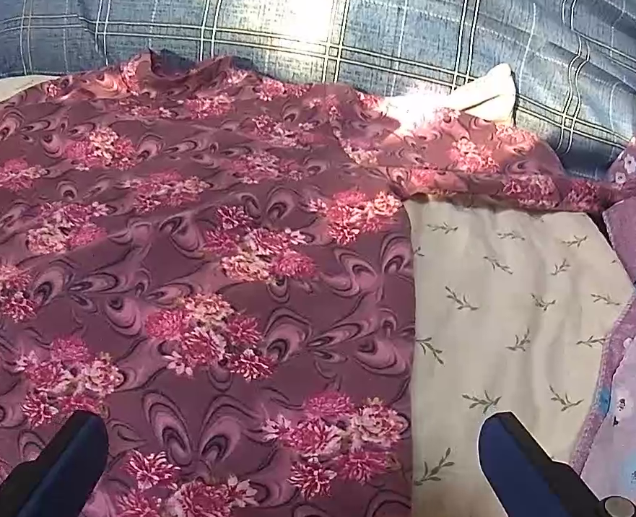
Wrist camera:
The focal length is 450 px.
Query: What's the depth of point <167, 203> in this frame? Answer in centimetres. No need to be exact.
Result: 31 cm
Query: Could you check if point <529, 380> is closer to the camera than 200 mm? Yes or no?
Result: No
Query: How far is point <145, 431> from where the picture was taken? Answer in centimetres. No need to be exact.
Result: 19 cm
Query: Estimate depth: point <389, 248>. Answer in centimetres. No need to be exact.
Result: 29 cm
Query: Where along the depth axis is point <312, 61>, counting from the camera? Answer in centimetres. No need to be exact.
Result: 51 cm
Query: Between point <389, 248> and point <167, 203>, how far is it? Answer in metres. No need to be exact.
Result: 0.16 m
